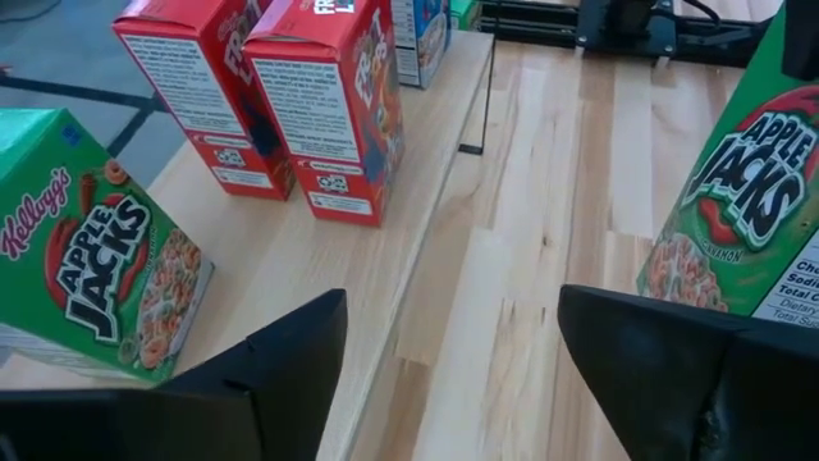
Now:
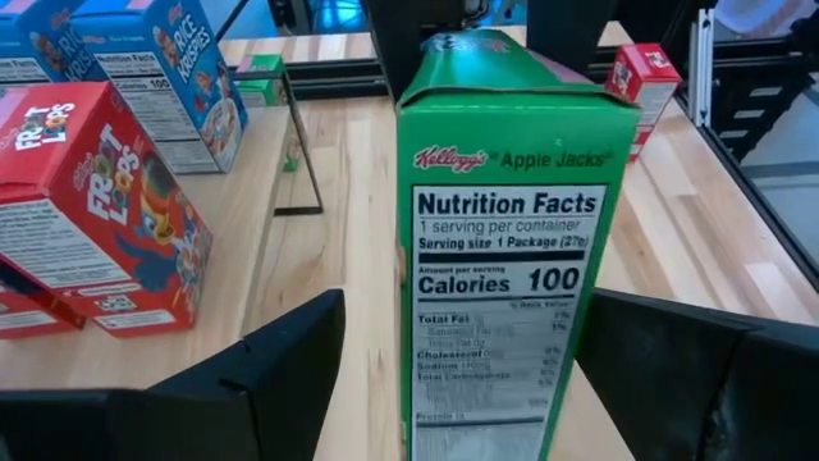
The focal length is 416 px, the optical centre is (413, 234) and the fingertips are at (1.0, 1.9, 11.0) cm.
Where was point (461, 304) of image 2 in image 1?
out of view
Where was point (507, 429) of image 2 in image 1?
out of view
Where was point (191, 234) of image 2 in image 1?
[396, 138]
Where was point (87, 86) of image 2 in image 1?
out of view
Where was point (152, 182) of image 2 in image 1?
[389, 76]
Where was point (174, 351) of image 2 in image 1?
[358, 246]
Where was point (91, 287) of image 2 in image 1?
[322, 161]
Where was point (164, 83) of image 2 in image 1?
out of view
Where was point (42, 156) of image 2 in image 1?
[335, 24]
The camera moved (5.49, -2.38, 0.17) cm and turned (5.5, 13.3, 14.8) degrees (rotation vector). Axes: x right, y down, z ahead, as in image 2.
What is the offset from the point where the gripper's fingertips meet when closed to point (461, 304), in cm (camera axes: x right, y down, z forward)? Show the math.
Match in image 1: out of view, so can't triangulate
Depth by eye: about 9.2 cm
Right of the camera = (x - centre x) * depth / focal length = (461 - 413) * 9.2 / 416 = 1.1 cm
Down from the camera = (y - centre y) * depth / focal length = (304 - 234) * 9.2 / 416 = 1.5 cm
From the fingertips = (right, down, depth) - fingertips = (1.1, 1.5, 9.2) - (1.0, 1.9, 11.0) = (0.1, -0.4, -1.8) cm
Between the fingers? yes
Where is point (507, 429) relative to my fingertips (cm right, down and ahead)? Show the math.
Match in image 1: out of view, so can't triangulate
Depth by eye: about 10.9 cm
Right of the camera = (x - centre x) * depth / focal length = (507 - 413) * 10.9 / 416 = 2.5 cm
Down from the camera = (y - centre y) * depth / focal length = (429 - 234) * 10.9 / 416 = 5.1 cm
From the fingertips = (right, down, depth) - fingertips = (2.5, 5.1, 10.9) - (1.0, 1.9, 11.0) = (1.5, 3.2, -0.1) cm
Between the fingers? no
